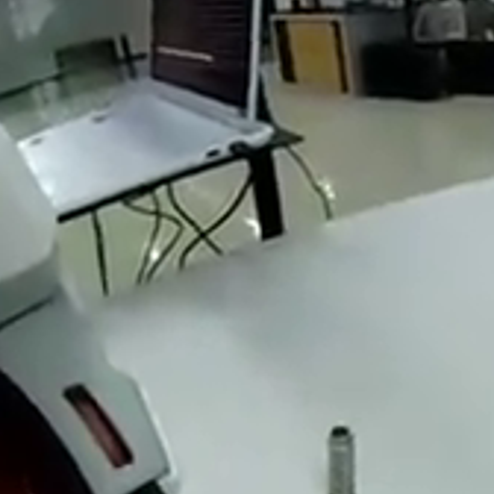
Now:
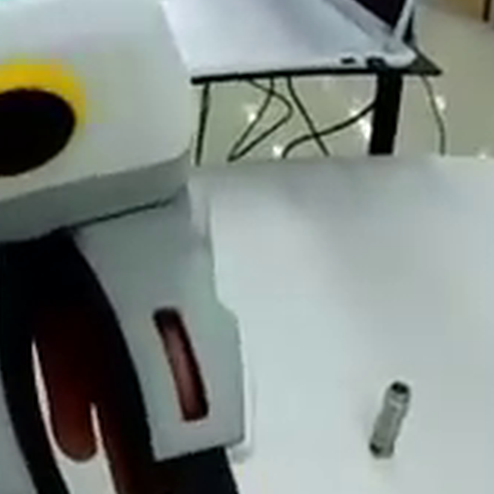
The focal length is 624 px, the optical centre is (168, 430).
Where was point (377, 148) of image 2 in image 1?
[269, 232]
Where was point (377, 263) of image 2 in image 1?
[293, 334]
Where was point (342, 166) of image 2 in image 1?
[239, 258]
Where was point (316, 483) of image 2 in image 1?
out of view
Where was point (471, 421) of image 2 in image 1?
[425, 446]
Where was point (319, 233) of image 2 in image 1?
[231, 325]
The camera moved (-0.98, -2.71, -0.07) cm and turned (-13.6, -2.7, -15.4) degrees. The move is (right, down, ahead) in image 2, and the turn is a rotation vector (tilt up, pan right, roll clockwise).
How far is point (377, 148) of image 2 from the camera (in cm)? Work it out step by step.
In image 1: (269, 232)
Lens distortion: too large to triangulate
Depth ≈ 73.3 cm
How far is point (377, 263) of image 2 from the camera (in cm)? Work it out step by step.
In image 1: (293, 334)
Lens distortion: too large to triangulate
Depth ≈ 50.1 cm
